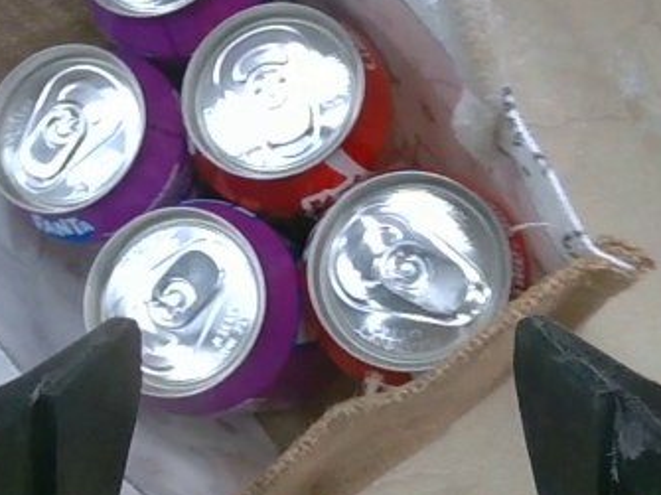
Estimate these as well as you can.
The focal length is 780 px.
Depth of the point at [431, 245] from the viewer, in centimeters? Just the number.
20.4
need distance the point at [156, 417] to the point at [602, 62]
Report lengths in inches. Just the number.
9.0
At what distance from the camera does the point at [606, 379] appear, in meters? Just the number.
0.107
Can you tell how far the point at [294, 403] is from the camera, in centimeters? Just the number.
30.5
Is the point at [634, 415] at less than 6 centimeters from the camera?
No
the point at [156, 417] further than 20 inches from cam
No
